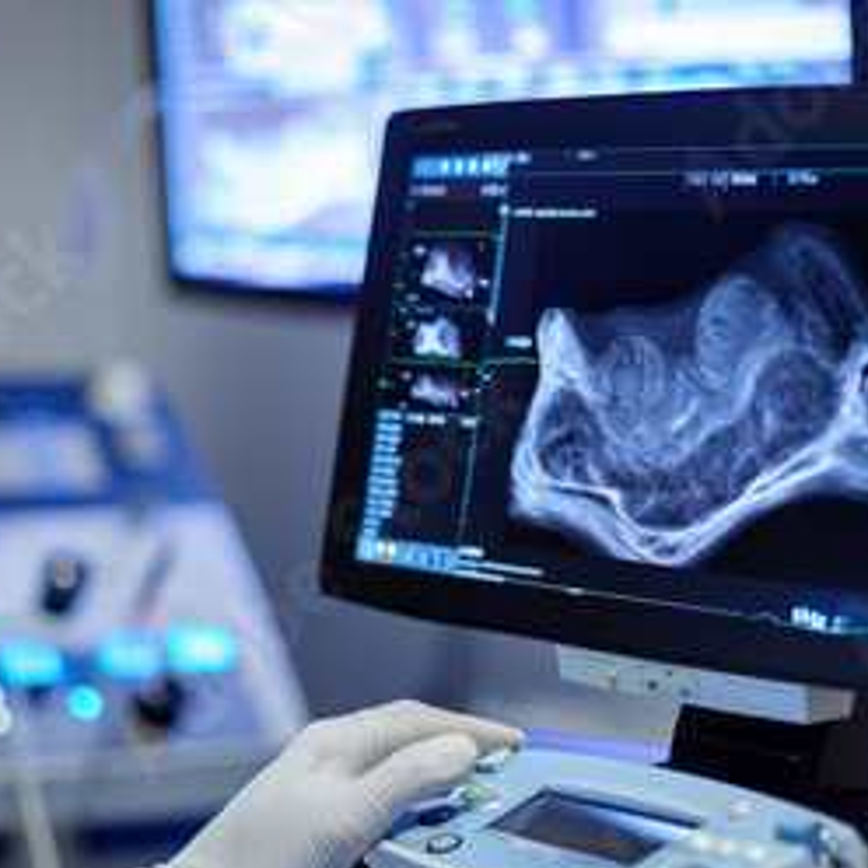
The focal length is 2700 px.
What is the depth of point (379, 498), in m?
1.21
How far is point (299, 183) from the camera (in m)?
1.79
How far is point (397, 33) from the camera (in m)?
1.69
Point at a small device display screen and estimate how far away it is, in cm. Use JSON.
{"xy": [593, 827], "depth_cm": 106.5}
